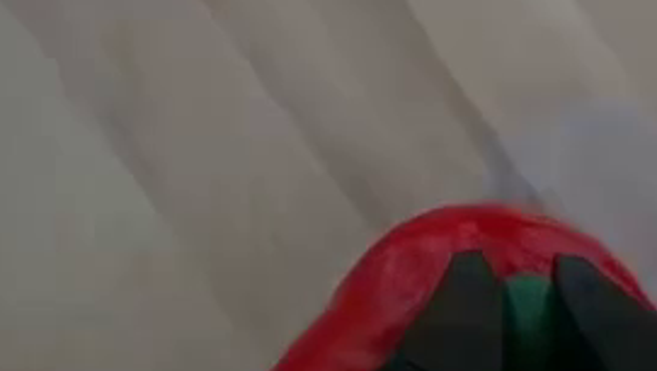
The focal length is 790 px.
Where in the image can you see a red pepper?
(355,326)

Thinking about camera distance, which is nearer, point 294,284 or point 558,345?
point 558,345

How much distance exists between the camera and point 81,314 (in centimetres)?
23.9

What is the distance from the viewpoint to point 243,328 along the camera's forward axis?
0.777ft

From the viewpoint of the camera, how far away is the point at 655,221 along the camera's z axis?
9.12 inches

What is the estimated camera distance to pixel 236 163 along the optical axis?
0.237 meters

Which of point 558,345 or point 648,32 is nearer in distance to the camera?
point 558,345

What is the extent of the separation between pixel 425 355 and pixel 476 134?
16.7cm

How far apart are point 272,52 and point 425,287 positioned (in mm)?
138

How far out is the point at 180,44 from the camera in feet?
0.782

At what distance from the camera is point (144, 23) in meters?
0.239

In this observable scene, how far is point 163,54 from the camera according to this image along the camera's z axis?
0.238 metres

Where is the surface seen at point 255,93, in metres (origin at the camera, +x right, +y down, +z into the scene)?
(-0.020, -0.027, 0.237)

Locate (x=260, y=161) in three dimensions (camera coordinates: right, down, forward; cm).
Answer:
(-1.9, -0.7, 23.7)

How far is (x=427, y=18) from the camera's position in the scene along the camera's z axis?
235mm

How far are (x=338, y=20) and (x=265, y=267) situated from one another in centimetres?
7.6

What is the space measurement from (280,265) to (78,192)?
0.199 ft
